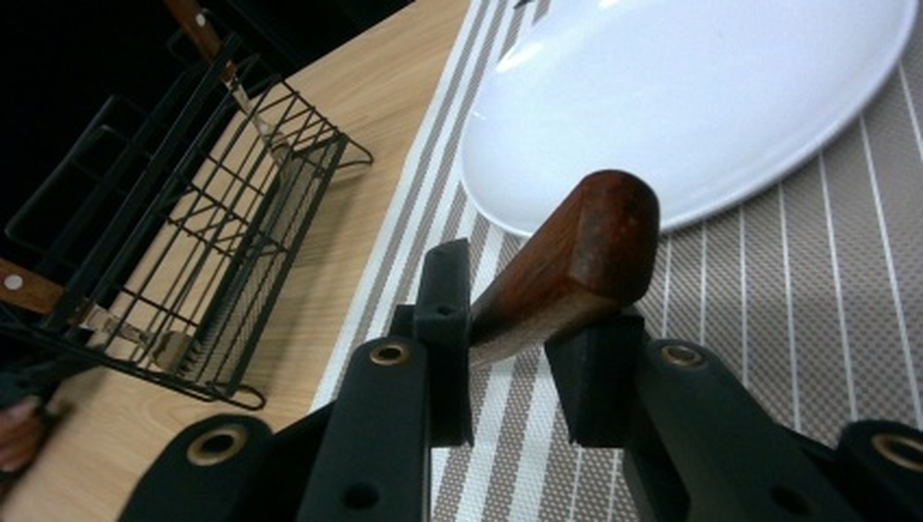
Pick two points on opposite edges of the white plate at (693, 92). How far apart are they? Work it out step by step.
Physical size ≈ 18.8 cm
Opposite edges: (469, 117), (852, 117)
Apparent size = 852 - 469 = 383 px
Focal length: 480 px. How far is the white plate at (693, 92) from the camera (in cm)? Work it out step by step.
Depth = focal length · physical size / apparent size = 480 · 18.8 / 383 = 23.6 cm
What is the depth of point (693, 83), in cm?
22.0
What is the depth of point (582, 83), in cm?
26.8
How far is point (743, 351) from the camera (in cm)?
15.3
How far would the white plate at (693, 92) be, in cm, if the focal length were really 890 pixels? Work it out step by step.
Depth = focal length · physical size / apparent size = 890 · 18.8 / 383 = 43.7 cm
